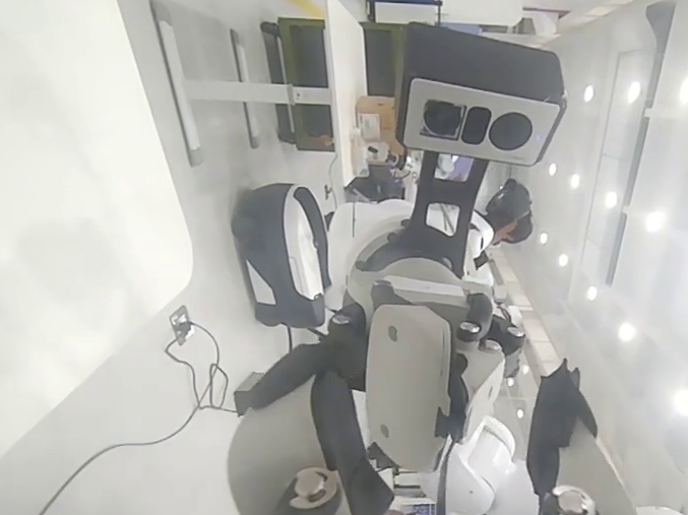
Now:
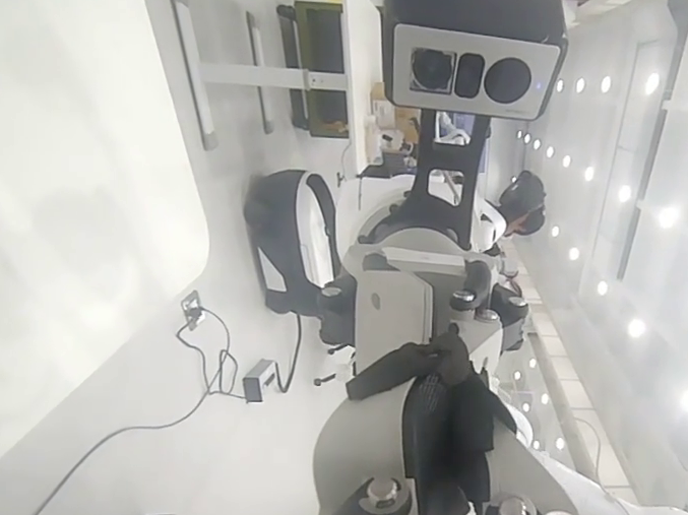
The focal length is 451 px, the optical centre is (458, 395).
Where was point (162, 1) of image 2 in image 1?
[144, 21]
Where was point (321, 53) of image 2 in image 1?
[305, 68]
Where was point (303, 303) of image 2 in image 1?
[293, 315]
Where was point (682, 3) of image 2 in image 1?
[660, 13]
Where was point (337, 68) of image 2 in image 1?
[322, 82]
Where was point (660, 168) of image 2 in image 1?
[644, 173]
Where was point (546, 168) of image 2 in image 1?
[532, 176]
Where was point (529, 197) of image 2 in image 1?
[516, 205]
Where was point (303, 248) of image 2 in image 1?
[291, 260]
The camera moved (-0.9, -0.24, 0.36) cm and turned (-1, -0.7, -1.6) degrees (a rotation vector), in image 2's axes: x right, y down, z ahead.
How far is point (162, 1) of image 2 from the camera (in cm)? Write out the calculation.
Same point in image 1: (144, 21)
Lens distortion: small
Corrected for the turn = (144, 21) rotated by (1, 0.7, 1.6) degrees = (158, 2)
Parallax in x = 158 − 162 = -4 px, too small to triangulate
Depth ≈ 151.0 cm
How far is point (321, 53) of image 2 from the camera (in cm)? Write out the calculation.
Same point in image 1: (305, 68)
Lens distortion: small
Corrected for the turn = (305, 68) rotated by (1, 0.7, 1.6) degrees = (319, 53)
Parallax in x = 319 − 321 = -2 px, too small to triangulate
Depth ≈ 256.6 cm
